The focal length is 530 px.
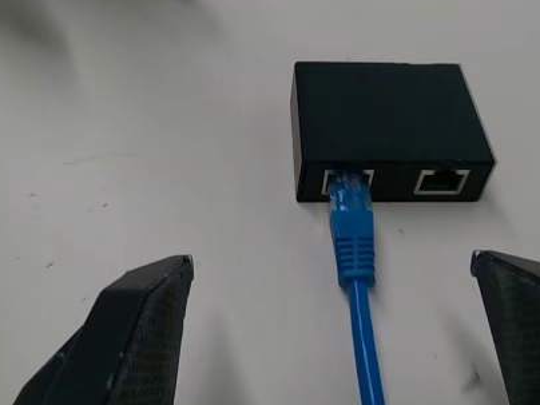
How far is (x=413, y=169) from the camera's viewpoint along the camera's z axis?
0.503 ft

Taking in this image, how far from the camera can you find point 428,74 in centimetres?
17.4

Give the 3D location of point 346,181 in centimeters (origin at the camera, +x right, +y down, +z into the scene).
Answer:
(2.2, -0.6, 15.4)

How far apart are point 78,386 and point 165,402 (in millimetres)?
22

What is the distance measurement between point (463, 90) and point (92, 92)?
13.0 centimetres

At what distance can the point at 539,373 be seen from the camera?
0.251ft

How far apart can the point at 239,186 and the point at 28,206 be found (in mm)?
65

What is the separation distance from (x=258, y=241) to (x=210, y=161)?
0.117 ft

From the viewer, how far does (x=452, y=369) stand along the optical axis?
0.432 feet

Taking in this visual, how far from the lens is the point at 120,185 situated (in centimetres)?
16.9

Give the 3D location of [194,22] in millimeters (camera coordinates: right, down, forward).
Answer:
(-31, -75, 224)

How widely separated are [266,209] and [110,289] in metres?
0.090

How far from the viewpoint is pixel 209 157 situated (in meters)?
0.178

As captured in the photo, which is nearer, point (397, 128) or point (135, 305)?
point (135, 305)

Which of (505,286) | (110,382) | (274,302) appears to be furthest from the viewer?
(274,302)

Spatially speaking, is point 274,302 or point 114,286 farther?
point 274,302

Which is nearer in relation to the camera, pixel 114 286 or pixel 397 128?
pixel 114 286

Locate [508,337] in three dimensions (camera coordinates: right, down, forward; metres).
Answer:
(0.041, 0.023, 0.088)

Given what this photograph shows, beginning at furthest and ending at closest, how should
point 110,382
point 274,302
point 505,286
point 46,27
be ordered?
1. point 46,27
2. point 274,302
3. point 505,286
4. point 110,382

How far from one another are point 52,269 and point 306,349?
0.247 feet

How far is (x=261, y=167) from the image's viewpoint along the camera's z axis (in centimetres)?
17.6

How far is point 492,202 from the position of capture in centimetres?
17.0

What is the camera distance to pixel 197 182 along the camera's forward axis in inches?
6.73
